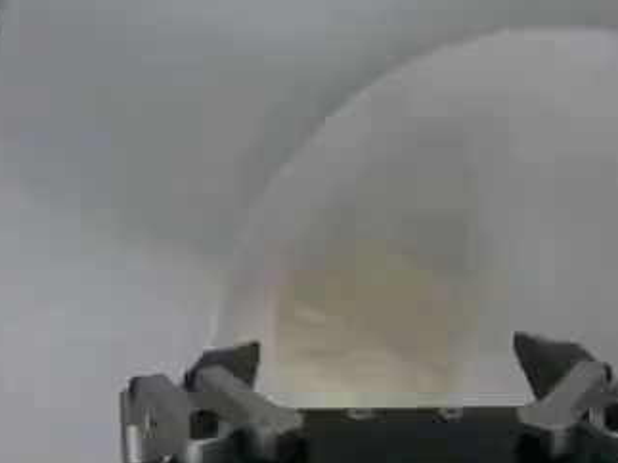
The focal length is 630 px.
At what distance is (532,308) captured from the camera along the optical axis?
0.285m

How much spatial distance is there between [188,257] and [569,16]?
0.216 m

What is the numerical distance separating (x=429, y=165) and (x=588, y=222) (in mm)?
80

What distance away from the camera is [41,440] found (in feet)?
0.955

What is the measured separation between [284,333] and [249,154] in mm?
84

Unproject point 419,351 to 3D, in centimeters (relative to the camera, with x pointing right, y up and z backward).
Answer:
(5.1, -5.4, -28.4)

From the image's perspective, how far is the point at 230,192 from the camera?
11.50 inches

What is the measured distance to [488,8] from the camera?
0.291 m

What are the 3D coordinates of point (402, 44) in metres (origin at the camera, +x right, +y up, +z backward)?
(0.045, 0.089, -0.292)

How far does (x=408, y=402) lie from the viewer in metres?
0.284

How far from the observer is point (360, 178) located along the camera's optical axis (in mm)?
278

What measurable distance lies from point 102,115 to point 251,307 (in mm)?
113

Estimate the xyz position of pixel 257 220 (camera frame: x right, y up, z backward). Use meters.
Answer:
(-0.021, 0.005, -0.269)

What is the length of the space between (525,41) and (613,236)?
0.100 metres

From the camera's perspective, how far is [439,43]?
292mm

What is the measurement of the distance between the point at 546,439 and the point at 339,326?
0.162m

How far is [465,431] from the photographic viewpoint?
0.129 meters

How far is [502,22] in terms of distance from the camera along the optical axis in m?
0.291
